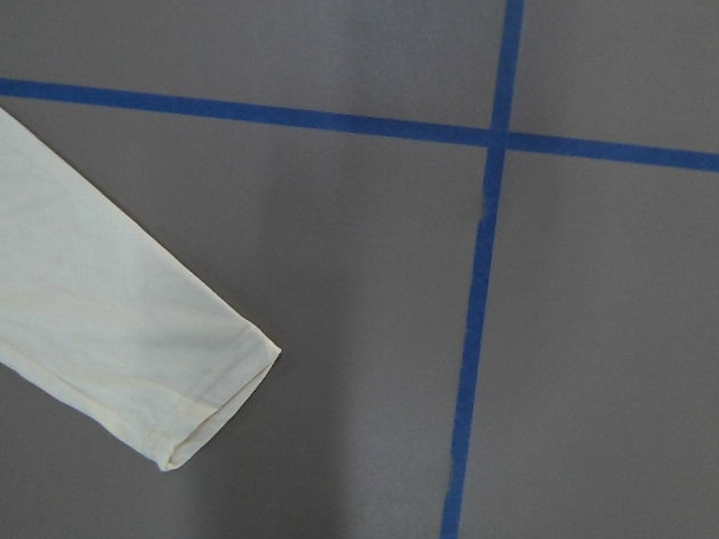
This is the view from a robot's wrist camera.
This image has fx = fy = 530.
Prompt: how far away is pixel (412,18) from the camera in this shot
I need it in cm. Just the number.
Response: 29.6

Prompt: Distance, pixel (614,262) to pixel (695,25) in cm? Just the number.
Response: 13.7

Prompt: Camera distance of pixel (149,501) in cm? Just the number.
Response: 31.1

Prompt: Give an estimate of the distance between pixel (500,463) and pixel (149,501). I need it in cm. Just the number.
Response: 20.5

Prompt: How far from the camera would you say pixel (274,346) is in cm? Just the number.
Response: 30.0

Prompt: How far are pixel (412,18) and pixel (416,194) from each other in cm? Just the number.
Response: 9.8

